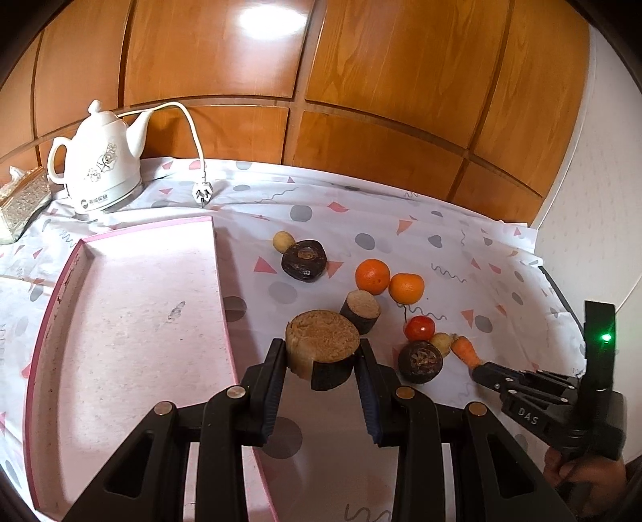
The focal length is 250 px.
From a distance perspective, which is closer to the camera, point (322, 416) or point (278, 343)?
point (278, 343)

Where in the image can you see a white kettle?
[100,164]

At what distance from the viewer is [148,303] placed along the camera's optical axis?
7.59 inches

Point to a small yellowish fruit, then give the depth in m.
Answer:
(283, 241), 0.280 m

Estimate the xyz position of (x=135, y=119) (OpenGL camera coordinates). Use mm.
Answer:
(-373, 327, -316)

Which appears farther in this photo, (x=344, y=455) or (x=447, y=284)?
(x=447, y=284)

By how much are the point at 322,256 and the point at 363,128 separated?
313mm

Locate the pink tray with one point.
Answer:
(52, 321)

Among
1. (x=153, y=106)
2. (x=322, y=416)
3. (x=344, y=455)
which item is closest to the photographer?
(x=344, y=455)

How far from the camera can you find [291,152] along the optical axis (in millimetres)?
438

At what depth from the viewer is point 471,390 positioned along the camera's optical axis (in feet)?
0.65

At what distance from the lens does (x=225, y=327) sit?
166 mm

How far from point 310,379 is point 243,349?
0.315 ft

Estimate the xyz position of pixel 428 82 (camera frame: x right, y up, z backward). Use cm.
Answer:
(21.2, 38.0, -32.7)

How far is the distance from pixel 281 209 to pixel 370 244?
13.7cm

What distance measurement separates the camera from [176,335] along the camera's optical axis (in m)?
0.18

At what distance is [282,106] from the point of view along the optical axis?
14.57 inches

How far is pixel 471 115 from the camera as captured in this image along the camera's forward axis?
366 mm

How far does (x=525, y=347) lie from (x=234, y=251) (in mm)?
420

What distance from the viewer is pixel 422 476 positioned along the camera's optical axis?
0.04m
